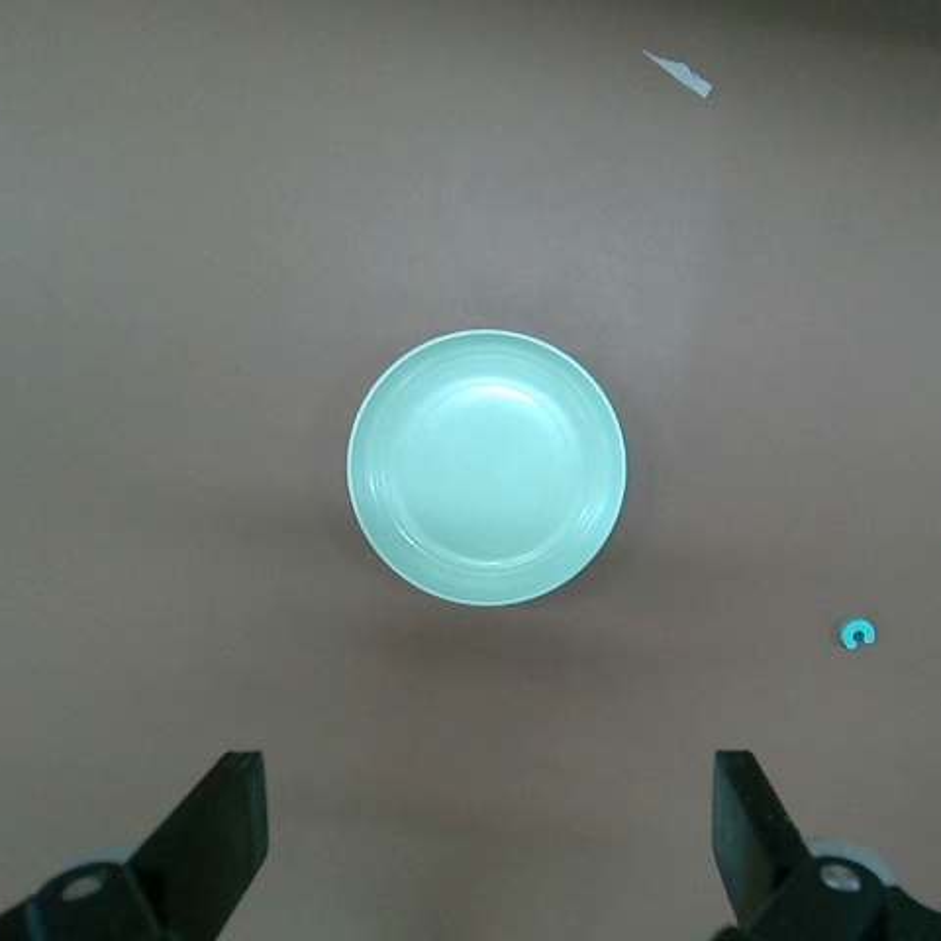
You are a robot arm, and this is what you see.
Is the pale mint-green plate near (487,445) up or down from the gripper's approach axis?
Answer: Up.
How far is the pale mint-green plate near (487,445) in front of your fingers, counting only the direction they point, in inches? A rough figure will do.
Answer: 16in.
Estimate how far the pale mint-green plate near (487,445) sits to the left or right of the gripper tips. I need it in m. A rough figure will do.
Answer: Left: 0.03m.
